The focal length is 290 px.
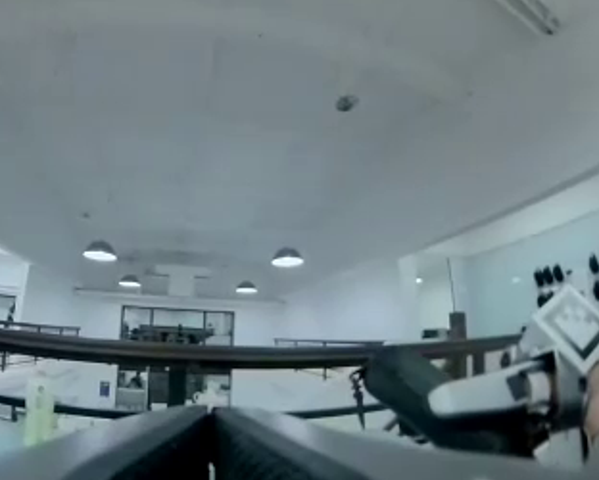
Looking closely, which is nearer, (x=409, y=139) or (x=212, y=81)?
(x=212, y=81)

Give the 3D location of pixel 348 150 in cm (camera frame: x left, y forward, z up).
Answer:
(-70.5, 413.6, 123.5)

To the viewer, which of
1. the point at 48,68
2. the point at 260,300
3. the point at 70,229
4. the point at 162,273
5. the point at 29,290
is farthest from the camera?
the point at 260,300

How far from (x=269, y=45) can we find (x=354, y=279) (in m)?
4.356

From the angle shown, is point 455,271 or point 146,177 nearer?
point 146,177

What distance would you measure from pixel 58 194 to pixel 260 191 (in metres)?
3.578

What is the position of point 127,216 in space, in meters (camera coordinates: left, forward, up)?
(3.276, 4.936, 0.527)

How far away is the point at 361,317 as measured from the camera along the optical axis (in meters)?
5.318

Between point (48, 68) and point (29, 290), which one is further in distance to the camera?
point (29, 290)

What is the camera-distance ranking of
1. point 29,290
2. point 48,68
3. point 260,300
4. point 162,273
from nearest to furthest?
point 48,68, point 29,290, point 162,273, point 260,300

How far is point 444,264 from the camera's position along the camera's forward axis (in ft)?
17.847

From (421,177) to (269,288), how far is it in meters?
4.673

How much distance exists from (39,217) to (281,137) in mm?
4166

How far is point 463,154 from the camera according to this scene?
3419 mm

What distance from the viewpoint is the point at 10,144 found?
2.483 metres

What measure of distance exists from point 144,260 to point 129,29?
18.179ft

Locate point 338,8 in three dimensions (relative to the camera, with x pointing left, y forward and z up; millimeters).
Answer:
(-461, 2294, 2007)

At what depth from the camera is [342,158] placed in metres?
4.280

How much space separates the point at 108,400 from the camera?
18.867 feet

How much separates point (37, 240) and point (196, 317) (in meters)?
4.021

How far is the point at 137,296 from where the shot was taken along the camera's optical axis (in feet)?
19.896

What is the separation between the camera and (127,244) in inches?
237.25

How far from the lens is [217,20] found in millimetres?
2204
